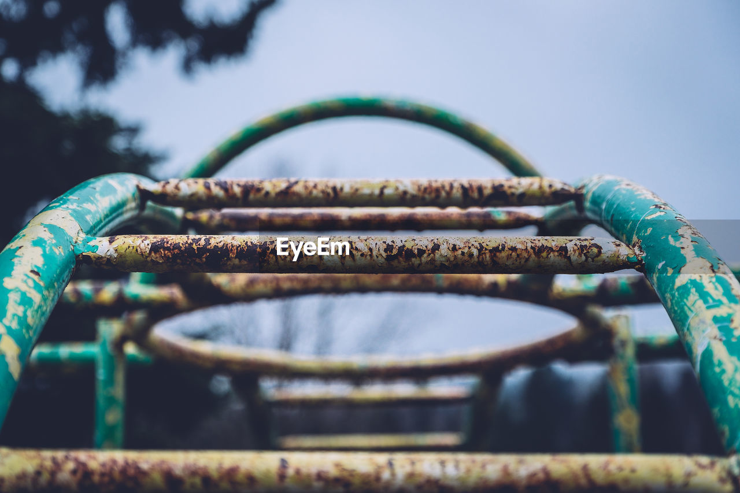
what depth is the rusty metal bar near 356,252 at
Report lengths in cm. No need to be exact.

48 centimeters

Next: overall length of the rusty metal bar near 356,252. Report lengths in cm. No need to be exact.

40 centimeters

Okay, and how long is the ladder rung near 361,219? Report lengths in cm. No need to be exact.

38 centimeters

